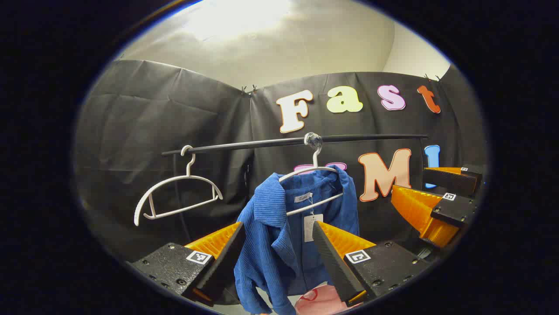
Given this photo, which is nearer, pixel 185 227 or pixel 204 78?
pixel 185 227

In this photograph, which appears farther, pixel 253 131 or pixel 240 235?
pixel 253 131

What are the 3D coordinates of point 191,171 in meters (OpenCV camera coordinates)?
(-0.451, 0.071, 0.608)

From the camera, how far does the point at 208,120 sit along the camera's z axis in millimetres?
725

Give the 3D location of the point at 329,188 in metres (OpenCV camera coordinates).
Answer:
(0.132, 0.086, 0.343)

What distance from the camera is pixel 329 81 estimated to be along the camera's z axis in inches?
31.60

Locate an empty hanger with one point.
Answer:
(174, 192)

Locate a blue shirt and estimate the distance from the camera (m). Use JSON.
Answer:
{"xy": [284, 232], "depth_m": 0.164}

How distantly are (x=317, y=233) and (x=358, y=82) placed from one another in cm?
100.2

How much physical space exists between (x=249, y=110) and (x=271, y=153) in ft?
1.628

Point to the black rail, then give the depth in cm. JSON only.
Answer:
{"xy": [292, 142], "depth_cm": 30.4}

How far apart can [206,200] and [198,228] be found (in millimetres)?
185

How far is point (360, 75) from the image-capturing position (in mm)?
681

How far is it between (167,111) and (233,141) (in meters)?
0.497

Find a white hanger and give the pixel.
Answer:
(315, 168)

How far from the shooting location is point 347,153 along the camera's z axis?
2.249 feet

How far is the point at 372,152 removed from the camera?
618 mm

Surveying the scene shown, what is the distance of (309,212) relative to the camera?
0.972 feet

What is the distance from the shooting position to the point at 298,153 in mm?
844

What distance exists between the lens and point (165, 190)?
448mm

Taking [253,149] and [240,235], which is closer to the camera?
[240,235]
